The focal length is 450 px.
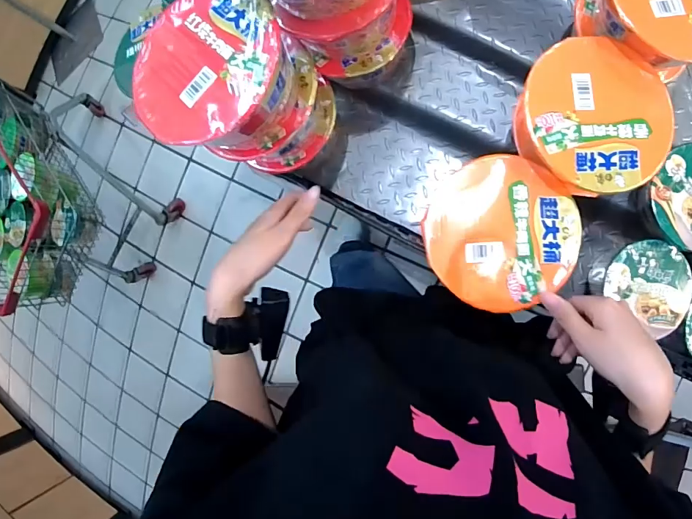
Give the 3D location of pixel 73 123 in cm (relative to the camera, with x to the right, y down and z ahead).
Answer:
(-122.2, -52.3, 164.1)

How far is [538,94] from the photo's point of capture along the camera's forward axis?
1.142 ft

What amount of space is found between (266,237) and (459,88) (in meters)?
0.335

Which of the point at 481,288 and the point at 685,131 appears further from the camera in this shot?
the point at 685,131

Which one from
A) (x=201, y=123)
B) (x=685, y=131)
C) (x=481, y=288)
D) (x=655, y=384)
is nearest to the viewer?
(x=655, y=384)

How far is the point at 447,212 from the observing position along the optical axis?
417mm

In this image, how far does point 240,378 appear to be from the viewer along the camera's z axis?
418 mm

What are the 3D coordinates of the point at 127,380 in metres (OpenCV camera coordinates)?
(-0.968, 0.533, 1.755)

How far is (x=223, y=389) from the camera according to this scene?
416 millimetres

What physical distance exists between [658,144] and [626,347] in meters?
0.190

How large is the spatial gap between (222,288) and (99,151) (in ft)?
5.545

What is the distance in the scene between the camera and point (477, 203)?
1.336 feet

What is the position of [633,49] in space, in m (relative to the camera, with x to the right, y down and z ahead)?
(0.261, -0.196, 0.326)

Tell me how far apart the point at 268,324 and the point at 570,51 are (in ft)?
1.264

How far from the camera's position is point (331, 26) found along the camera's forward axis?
1.241 feet

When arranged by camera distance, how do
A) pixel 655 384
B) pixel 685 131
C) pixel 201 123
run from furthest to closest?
pixel 685 131 → pixel 201 123 → pixel 655 384

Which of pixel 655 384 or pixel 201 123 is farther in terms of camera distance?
pixel 201 123

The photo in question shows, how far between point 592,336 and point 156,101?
41.8 cm

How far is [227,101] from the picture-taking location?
343 millimetres

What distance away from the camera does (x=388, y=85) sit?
23.19 inches

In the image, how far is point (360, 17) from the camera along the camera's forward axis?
1.230 ft

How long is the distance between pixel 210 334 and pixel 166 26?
0.276 meters
